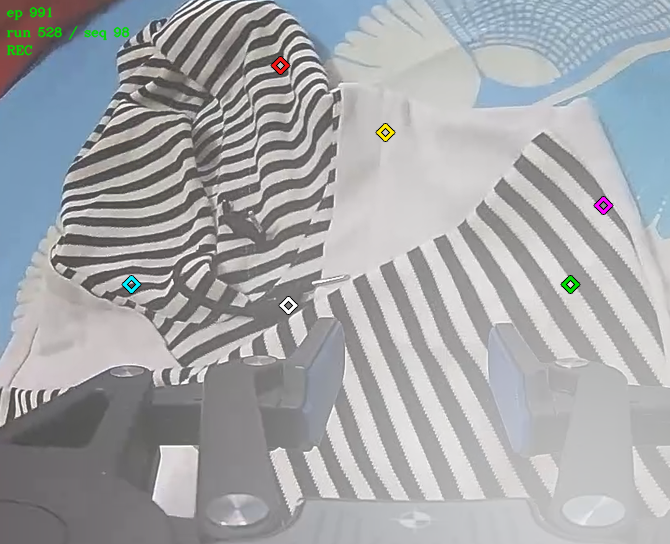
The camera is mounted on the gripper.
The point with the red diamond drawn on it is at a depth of 15.4 inches.
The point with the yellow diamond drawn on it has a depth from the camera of 13.4 inches.
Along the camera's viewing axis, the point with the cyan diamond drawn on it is 15.1 inches out.
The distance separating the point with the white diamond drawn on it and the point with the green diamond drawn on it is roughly 6.0 inches.
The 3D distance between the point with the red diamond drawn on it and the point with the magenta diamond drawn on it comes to 9.3 inches.
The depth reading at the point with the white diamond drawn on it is 13.2 inches.
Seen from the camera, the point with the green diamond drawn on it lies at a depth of 10.1 inches.
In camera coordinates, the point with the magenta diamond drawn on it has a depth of 10.2 inches.
